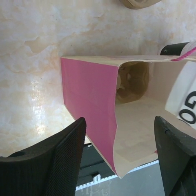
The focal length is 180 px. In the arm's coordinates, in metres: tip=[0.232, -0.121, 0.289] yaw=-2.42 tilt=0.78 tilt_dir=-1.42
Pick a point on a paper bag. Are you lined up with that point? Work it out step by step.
Paper bag: pixel (87, 100)
Going straight down, the gripper lands at: (104, 110)
Offset right in the picture ~ -0.001 m
Offset up in the picture ~ 0.000 m
Picture right, in the arm's axes = (cos(yaw), sin(yaw)) = (cos(-2.42), sin(-2.42)) = (-0.751, -0.661)
Picture up, in the arm's axes = (-sin(yaw), cos(yaw)) = (0.661, -0.751)
Move = offset right * picture right + offset up * picture up = -0.001 * (-0.751, -0.661) + 0.000 * (0.661, -0.751) = (0.001, 0.001) m
Goal = tip + move = (0.232, -0.121) + (0.001, 0.001) = (0.233, -0.120) m
Length of the move = sqrt(0.001**2 + 0.001**2) = 0.001 m
Lined up (within 0.02 m)? 0.001 < 0.02, so yes
